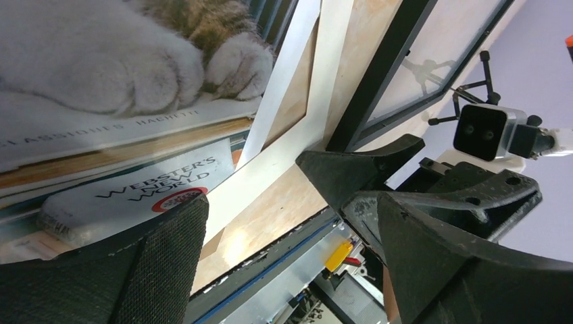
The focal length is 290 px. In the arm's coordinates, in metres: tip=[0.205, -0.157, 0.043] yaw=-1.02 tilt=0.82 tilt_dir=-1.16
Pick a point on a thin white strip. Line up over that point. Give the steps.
Thin white strip: at (232, 197)
Where the gripper would land: (247, 162)
Error right in the image: about -0.015 m
Error up in the image: about -0.024 m
Image right, in the arm's axes = (cos(yaw), sin(yaw)) = (cos(-1.02), sin(-1.02)) = (0.523, -0.852)
Image up, in the arm's axes = (-sin(yaw), cos(yaw)) = (0.852, 0.523)
Move = error right * image right + error up * image up = -0.015 * (0.523, -0.852) + (-0.024) * (0.852, 0.523) = (-0.028, 0.000) m
Target = tip + move = (0.205, -0.157) + (-0.028, 0.000) = (0.177, -0.157) m
Distance to move = sqrt((-0.028)^2 + 0.000^2) = 0.028 m
Lined up before the move (within 0.02 m)? 0.028 >= 0.02, so no
